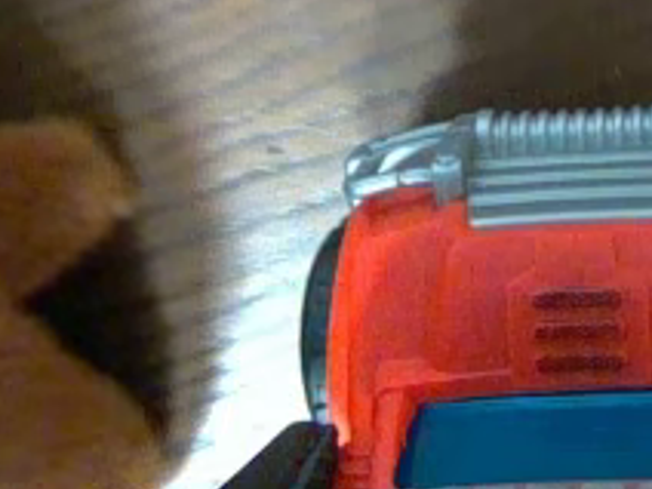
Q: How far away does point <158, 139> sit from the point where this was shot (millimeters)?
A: roughly 157 millimeters
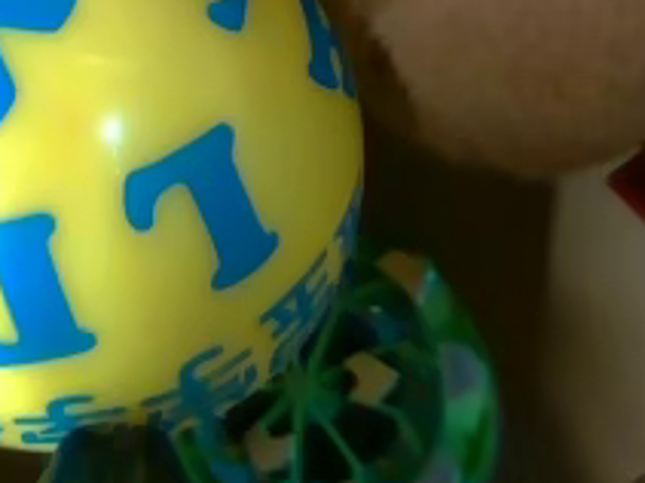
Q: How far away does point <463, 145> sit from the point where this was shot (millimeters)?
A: roughly 106 millimeters
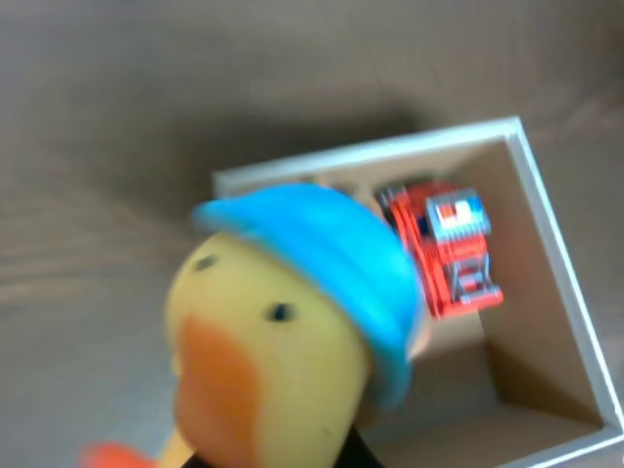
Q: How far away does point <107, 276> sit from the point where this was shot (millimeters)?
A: roughly 294 millimeters
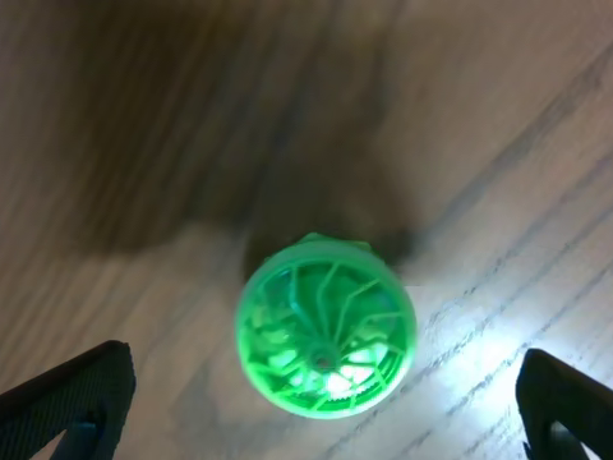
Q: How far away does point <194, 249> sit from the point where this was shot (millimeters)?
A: roughly 138 millimeters
